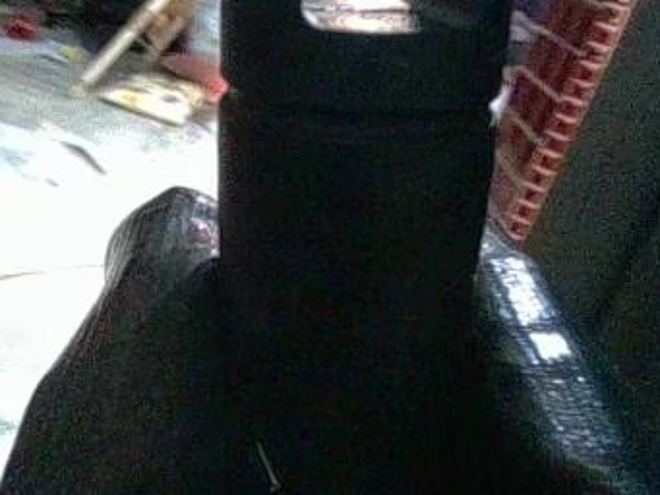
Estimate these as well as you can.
Please compute the straight-line distance between pixel (633, 91) and the broom handle at (364, 151). Answer in centimeters. No need to be exact. Answer in JSON.
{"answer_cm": 82}
depth of pixel (633, 91)
Answer in centimeters. No need to be exact. Answer in JSON.
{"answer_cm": 81}
I need the actual distance from pixel (210, 354) to pixel (533, 341), not the on-screen one. Answer in centimeters. No need to be exact. Answer in JSON.
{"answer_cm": 3}
